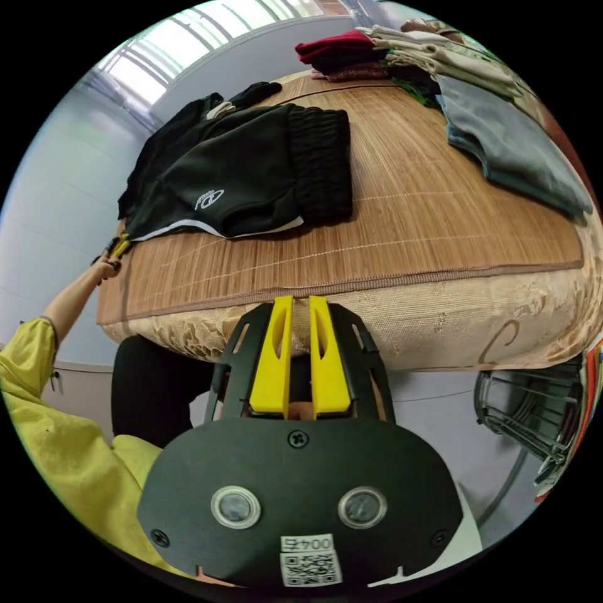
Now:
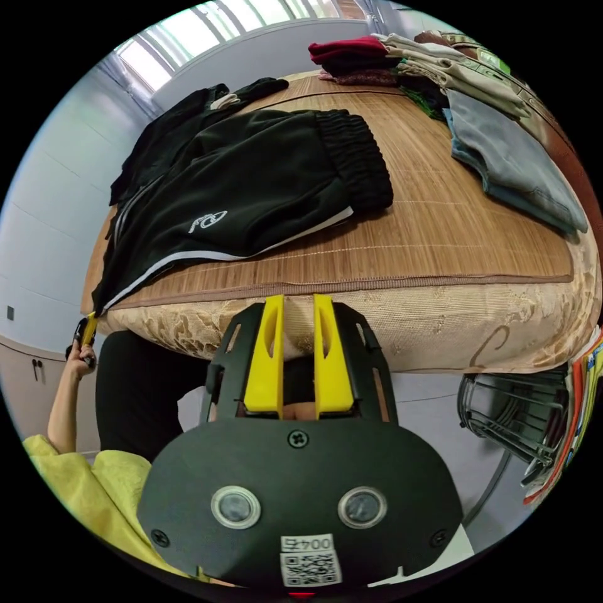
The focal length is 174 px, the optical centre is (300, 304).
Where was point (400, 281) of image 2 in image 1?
[395, 279]
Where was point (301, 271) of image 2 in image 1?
[296, 274]
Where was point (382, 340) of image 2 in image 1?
[379, 341]
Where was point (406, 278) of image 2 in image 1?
[401, 276]
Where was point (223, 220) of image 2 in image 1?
moved
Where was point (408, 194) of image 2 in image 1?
[403, 186]
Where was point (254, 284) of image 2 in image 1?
[252, 290]
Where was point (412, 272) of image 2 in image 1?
[408, 269]
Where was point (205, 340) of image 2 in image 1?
[211, 345]
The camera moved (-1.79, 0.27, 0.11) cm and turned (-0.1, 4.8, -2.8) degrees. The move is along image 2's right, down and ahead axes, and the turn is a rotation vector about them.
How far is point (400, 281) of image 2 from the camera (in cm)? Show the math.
In image 1: (395, 279)
Lens distortion: too large to triangulate
Estimated depth ≈ 13.7 cm
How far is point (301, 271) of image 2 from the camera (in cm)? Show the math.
In image 1: (296, 274)
Lens distortion: small
With the camera's turn undone = (296, 274) rotated by (0.1, -4.8, 2.8) degrees = (283, 273)
Parallax in x = 283 - 301 = -18 px
Pixels from centre = 283 - 300 = -17 px
Depth = (focal length * move right - pixels from centre * move ahead) / parallax = (174 * (-1.79) - (-17) * 0.11) / (-18) = (-311.46 - (-1.87)) / (-18) = -309.59 / (-18) = 17.2 cm
